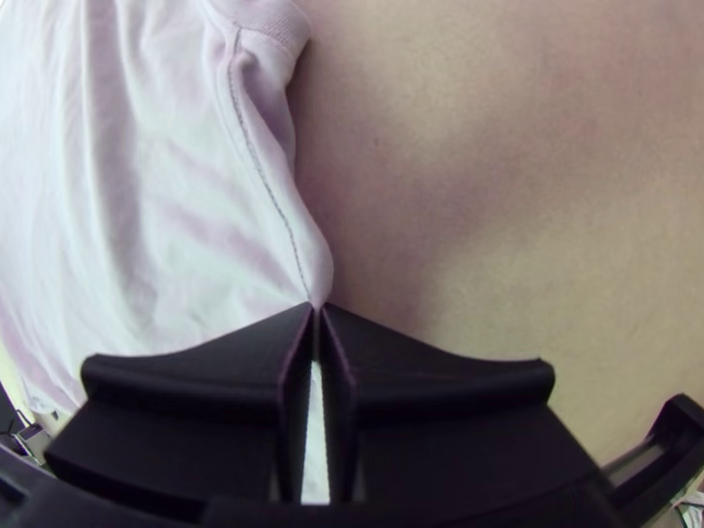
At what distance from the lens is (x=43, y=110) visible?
0.15m

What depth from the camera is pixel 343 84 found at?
0.11 m

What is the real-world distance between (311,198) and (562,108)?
0.10 metres

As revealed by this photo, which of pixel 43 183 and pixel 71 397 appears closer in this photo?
pixel 43 183

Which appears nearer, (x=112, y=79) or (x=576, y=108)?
(x=576, y=108)

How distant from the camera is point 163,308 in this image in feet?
0.50

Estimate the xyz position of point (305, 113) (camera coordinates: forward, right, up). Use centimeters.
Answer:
(11.4, -1.6, 5.5)

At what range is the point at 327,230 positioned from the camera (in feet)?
0.41

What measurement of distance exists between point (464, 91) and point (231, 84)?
80 millimetres

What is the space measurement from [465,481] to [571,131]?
0.374ft

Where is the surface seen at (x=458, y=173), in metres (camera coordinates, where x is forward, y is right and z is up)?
(0.108, 0.037, 0.030)

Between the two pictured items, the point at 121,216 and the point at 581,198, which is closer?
the point at 581,198

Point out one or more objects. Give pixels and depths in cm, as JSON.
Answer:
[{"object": "shirt", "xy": [172, 175], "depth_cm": 12.9}]

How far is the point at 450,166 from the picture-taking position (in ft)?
0.35

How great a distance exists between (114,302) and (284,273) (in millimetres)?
116

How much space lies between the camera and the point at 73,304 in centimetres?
18.1

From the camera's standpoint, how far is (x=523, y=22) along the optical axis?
0.09 meters

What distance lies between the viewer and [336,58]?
104 mm
